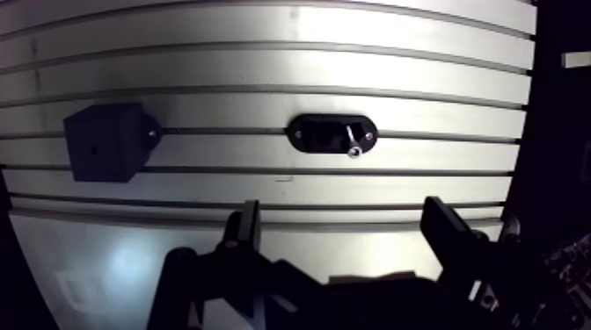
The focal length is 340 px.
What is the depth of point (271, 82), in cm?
36.8
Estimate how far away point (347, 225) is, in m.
0.44
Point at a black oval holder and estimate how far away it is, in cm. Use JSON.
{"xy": [321, 132], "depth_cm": 37.6}
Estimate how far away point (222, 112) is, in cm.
38.2
